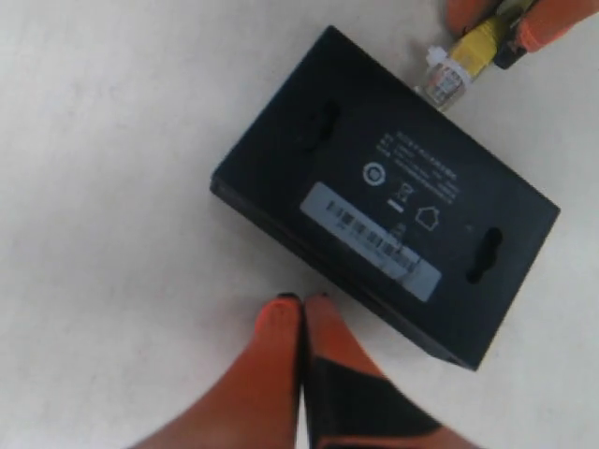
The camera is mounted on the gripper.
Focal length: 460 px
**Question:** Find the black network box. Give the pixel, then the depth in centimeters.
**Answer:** (x=384, y=192), 12.0cm

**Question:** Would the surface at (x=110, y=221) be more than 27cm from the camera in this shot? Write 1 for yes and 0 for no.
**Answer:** 0

